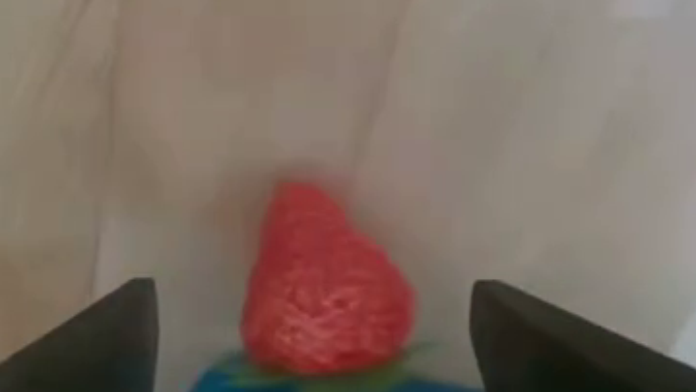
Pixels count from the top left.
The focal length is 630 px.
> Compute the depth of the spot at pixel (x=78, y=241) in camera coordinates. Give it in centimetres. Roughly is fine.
Depth: 12 cm.
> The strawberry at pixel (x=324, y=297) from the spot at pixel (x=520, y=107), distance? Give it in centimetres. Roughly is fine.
~6 cm
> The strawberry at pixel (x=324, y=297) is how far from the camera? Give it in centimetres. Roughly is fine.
12 cm.
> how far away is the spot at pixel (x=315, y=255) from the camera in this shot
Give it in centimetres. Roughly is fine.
The camera is 12 cm from the spot at pixel (x=315, y=255).
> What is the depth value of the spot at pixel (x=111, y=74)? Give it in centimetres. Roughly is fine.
It's roughly 11 cm from the lens.
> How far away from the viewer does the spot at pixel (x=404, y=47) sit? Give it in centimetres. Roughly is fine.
Depth: 12 cm.
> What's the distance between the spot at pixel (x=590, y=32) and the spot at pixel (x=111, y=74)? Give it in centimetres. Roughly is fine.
Looks like 9 cm.
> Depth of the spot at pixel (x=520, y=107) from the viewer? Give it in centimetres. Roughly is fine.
I'd say 13 cm.
